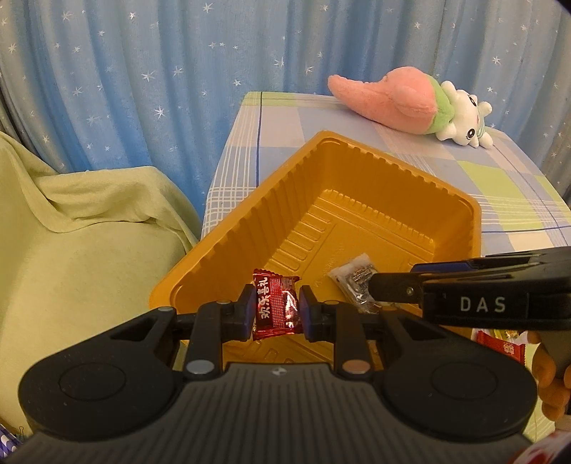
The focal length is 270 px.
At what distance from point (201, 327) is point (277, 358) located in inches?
5.55

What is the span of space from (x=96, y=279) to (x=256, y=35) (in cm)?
75.4

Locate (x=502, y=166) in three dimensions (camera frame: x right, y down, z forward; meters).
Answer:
(0.505, -0.136, 0.432)

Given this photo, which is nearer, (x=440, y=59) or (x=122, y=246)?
(x=440, y=59)

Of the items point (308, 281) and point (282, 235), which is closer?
point (308, 281)

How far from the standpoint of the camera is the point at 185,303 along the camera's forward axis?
0.593 ft

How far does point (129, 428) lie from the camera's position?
0.117ft

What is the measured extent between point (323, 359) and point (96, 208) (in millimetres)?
795

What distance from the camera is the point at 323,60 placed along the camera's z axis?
57.1 cm

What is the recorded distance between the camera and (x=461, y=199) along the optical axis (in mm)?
249

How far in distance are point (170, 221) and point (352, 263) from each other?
1.999 ft

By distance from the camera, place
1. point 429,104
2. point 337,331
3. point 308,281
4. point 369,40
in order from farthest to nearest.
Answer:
point 369,40 > point 429,104 > point 308,281 > point 337,331

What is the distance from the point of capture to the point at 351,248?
276 mm

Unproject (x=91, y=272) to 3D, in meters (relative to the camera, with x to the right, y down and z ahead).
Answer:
(-0.530, 0.132, 0.612)

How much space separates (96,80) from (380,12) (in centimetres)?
82.3

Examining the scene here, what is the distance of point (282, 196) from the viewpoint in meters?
0.26

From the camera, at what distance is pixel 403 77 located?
40.0 cm

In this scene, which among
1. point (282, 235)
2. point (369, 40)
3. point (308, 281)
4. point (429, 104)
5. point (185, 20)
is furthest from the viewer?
point (369, 40)

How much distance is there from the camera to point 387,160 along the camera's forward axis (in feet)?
0.92

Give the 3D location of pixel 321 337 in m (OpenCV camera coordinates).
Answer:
(0.017, 0.044, 0.098)

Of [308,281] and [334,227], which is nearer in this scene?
[308,281]

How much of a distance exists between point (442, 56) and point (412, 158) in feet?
1.33

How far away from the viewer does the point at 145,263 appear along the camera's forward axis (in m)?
0.65
